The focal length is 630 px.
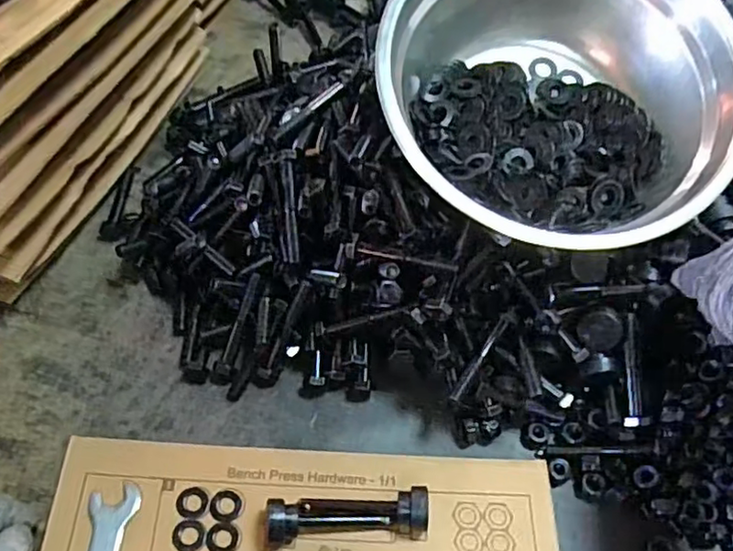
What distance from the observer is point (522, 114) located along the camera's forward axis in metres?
0.436

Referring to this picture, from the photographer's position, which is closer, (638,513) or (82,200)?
(638,513)

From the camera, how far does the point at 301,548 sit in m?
0.351

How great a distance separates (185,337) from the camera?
43.8 centimetres

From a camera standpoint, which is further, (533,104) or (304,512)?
(533,104)

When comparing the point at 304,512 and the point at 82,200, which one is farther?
the point at 82,200

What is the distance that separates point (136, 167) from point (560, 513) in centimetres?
42.4

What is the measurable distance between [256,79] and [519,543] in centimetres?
45.6

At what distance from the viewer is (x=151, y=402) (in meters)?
0.408

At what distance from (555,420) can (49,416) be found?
0.334 meters

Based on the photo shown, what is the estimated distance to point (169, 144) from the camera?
0.552 metres

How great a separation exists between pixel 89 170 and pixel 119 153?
0.042 meters

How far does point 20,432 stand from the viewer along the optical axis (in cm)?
38.4

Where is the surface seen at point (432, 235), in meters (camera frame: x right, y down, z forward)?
(0.039, -0.022, 0.400)

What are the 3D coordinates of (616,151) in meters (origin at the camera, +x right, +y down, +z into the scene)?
(0.156, -0.075, 0.428)

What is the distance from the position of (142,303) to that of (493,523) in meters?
0.286

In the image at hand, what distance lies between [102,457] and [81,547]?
5.6 centimetres

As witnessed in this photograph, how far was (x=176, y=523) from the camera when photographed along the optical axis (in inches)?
13.90

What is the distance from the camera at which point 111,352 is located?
0.429 meters

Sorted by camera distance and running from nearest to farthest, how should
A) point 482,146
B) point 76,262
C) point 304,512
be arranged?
point 304,512 < point 482,146 < point 76,262

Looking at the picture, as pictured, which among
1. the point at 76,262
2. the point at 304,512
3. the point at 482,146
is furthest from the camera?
the point at 76,262

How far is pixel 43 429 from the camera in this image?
388 mm

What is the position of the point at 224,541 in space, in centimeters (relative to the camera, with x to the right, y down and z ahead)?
(-8.4, 15.6, 34.9)
